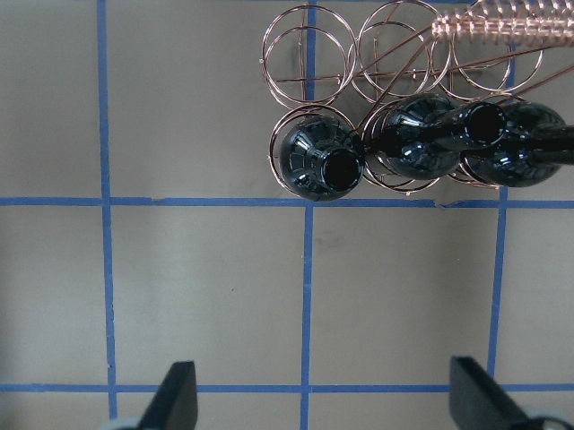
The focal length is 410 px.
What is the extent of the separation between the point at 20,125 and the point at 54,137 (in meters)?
0.042

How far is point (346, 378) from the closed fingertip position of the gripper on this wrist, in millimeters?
404

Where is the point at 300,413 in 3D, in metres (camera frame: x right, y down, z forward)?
(0.010, 0.260, 0.533)

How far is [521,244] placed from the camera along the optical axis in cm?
51.3

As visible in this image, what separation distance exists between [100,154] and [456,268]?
17.89 inches

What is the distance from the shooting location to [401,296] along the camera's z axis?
1.700 feet

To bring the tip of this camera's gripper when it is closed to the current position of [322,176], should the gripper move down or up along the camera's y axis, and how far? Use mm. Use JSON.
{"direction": "up", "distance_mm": 81}

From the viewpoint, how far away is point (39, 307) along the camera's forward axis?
51.2 cm

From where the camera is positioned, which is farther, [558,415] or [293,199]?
[558,415]

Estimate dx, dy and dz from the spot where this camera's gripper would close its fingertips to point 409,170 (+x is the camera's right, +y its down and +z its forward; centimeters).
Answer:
(8.5, -9.4, 18.0)

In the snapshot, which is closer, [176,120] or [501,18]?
[501,18]

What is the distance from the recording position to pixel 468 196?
0.506 meters

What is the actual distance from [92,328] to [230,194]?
0.793 ft

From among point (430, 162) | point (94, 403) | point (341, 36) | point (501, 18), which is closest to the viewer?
point (501, 18)

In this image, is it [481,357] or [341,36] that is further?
[481,357]

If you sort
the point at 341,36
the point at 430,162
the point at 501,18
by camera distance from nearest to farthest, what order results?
the point at 501,18 → the point at 430,162 → the point at 341,36

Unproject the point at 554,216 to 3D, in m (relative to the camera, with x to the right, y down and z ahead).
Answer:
(0.324, 0.005, 0.510)

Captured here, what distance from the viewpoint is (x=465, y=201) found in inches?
19.93

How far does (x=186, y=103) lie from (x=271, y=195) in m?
0.147

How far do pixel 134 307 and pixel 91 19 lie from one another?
1.133 ft

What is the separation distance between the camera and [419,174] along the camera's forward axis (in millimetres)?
338

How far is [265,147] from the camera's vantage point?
1.626ft

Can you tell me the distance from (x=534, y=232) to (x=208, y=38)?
0.459m

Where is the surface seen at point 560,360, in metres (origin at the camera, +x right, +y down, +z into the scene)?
(0.346, 0.192, 0.531)

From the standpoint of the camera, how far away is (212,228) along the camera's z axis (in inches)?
19.86

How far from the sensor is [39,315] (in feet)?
1.684

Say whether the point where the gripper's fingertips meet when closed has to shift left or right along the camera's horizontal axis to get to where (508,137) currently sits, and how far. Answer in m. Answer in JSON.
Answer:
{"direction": "right", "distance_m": 0.164}
